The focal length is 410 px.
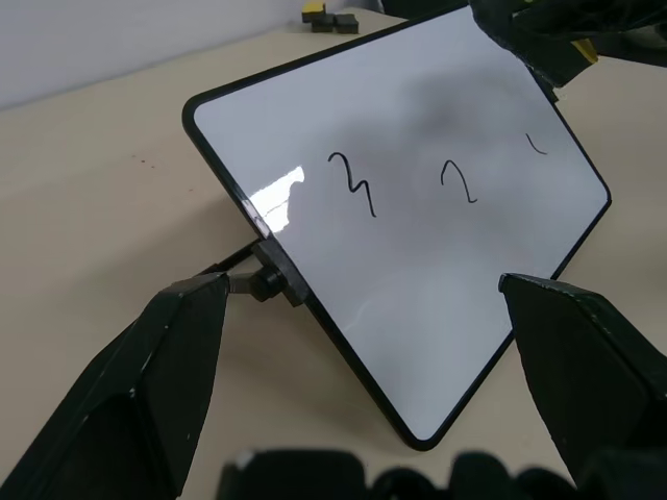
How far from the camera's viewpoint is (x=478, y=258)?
0.21 metres

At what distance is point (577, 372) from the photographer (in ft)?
0.24

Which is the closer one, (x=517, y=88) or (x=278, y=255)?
(x=278, y=255)

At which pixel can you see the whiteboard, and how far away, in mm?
(417, 302), 191 mm

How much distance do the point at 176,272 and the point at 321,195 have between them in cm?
11.9

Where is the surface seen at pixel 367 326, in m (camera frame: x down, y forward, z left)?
(0.032, 0.176, -0.014)

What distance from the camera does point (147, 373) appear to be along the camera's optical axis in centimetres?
6.1

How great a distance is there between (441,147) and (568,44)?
0.07 meters

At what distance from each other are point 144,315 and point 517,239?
213 millimetres

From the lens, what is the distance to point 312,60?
0.657 feet

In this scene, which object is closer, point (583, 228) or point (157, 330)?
point (157, 330)

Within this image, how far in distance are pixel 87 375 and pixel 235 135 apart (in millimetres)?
129

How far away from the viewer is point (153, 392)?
0.204ft

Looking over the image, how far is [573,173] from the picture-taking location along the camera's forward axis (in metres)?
0.27

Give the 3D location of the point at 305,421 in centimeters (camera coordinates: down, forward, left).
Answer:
(7.6, 18.2, 1.2)

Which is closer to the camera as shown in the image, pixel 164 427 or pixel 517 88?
pixel 164 427

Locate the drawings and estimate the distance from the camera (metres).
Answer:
(354, 184), 0.192 metres

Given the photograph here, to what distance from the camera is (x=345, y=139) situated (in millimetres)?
196

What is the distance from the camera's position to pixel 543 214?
0.814ft
